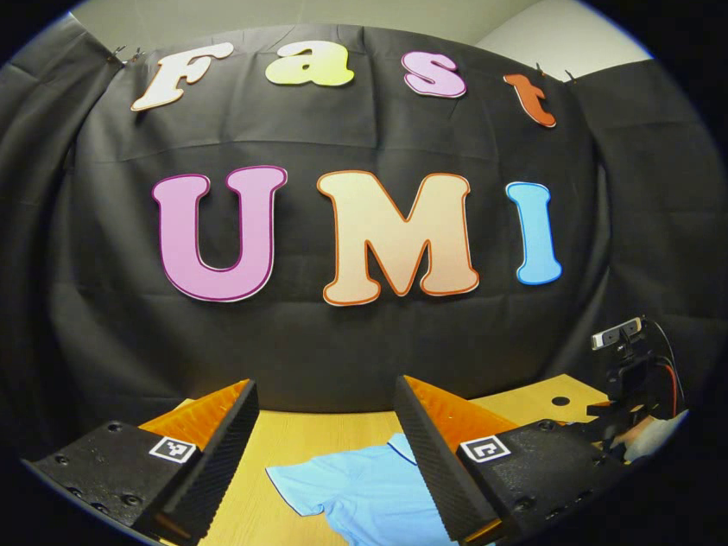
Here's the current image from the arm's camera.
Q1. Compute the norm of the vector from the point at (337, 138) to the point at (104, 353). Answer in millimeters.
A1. Somewhere around 846 millimeters.

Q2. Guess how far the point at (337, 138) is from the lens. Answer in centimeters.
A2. Close to 53.5 centimeters.

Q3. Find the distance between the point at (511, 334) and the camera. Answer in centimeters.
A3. Its depth is about 59.1 centimeters.

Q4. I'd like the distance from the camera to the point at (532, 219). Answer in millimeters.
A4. About 578 millimeters.

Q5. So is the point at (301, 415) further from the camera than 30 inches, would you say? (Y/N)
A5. N.

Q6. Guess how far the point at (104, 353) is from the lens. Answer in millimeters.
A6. Close to 439 millimeters.

